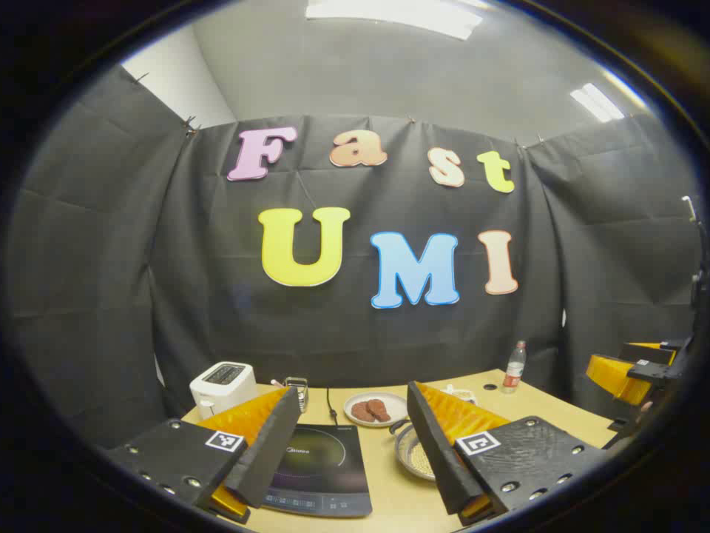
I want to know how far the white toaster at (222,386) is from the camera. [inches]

19.3 in.

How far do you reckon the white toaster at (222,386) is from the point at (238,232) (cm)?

67.2 cm.

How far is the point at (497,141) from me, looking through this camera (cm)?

101.3 cm.

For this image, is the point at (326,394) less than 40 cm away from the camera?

No.

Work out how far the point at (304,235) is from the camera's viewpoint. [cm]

91.4 cm.

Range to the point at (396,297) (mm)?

923 mm.

